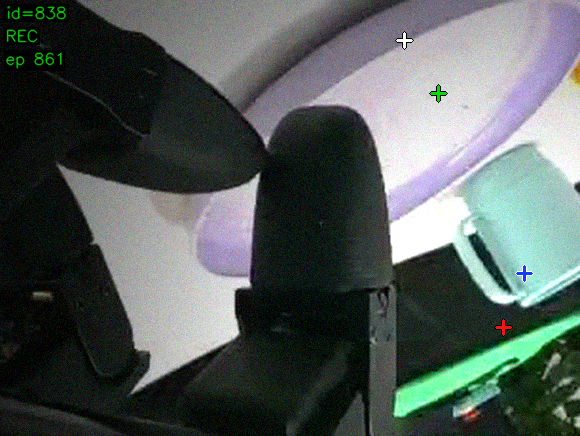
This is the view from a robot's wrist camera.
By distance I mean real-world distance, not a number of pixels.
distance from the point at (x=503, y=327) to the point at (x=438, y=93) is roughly 73 cm
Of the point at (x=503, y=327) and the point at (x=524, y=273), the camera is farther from the point at (x=503, y=327).
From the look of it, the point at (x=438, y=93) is 36 cm from the camera.
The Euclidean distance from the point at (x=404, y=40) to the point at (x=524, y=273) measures 30 cm.
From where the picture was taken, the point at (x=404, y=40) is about 24 cm away.
